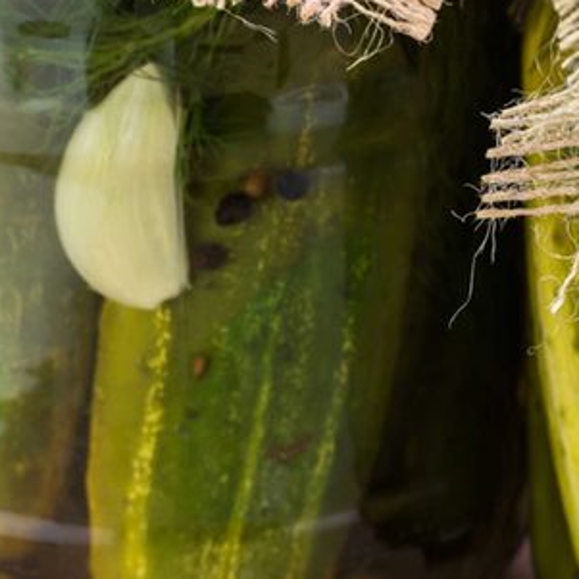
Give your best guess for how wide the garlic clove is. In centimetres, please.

1.7 centimeters

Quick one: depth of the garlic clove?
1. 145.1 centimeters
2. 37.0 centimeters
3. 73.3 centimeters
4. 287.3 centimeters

2

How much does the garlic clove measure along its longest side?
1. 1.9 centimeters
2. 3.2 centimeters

2

